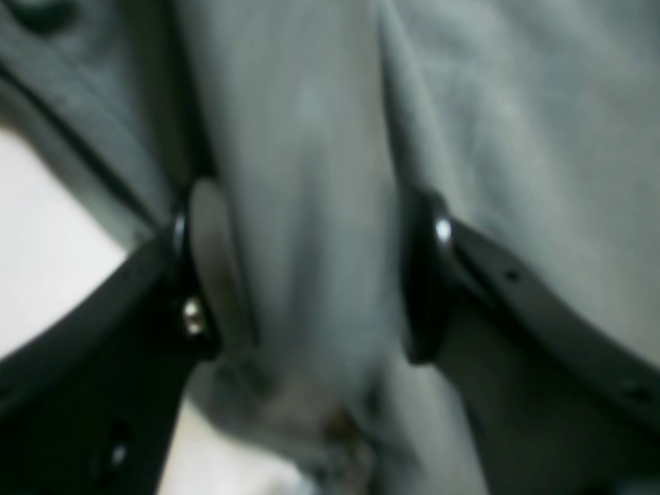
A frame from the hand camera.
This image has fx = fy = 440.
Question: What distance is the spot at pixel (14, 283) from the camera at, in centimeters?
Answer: 14 centimeters

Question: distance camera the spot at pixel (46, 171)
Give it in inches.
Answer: 5 inches

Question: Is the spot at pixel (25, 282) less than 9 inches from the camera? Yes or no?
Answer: yes

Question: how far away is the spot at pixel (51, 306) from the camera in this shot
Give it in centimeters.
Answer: 14 centimeters

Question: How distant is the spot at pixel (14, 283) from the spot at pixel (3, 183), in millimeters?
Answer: 31 millimeters

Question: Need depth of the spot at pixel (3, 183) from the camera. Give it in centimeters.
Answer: 13 centimeters

